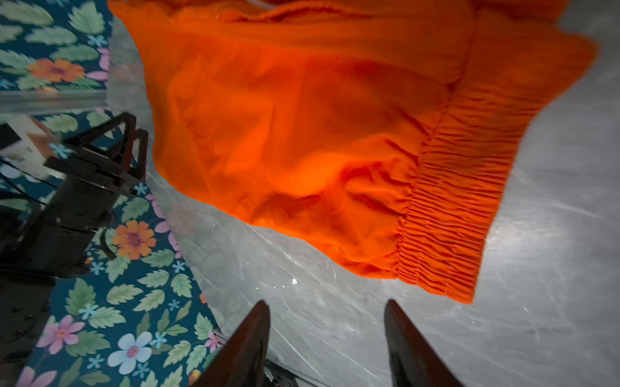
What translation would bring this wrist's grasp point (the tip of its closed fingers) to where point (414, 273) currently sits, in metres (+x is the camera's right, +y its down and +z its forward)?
(0.063, 0.006, 0.055)

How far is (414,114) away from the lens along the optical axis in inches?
5.26

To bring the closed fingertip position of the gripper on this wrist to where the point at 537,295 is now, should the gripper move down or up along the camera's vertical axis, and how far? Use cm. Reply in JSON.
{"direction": "down", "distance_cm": 2.0}

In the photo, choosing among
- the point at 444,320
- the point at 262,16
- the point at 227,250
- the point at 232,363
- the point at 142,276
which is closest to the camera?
the point at 232,363

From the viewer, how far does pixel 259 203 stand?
0.262 meters

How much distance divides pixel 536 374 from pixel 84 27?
0.815 metres

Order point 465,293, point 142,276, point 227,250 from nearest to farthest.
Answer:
point 465,293
point 227,250
point 142,276

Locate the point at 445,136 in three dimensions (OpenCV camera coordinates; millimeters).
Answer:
(72, -28, 130)

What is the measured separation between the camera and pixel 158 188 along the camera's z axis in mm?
565

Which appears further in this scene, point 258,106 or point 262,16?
point 258,106

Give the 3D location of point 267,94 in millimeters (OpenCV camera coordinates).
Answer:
(-54, -82, 206)

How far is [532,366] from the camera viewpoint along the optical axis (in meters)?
0.164

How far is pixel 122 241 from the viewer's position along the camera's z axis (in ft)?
1.981

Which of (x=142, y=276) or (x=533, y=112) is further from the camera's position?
(x=142, y=276)

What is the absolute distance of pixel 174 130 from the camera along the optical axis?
1.166 ft

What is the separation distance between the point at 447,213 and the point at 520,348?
129 millimetres

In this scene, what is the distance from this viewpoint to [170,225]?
0.609m

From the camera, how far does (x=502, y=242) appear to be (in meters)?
0.149

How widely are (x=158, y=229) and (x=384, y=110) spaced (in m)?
0.781

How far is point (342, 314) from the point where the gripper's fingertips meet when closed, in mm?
214

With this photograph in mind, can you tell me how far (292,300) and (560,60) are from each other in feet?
1.204

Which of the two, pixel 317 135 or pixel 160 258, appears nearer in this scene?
pixel 317 135

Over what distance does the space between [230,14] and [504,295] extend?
29.6 cm

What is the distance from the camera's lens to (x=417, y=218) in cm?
14.2

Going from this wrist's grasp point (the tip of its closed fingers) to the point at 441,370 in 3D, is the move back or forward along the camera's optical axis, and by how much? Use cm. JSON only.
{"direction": "back", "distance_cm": 3.5}

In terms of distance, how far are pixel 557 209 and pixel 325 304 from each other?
25.6 centimetres

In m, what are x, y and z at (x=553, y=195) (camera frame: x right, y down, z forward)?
(0.133, 0.005, 0.126)
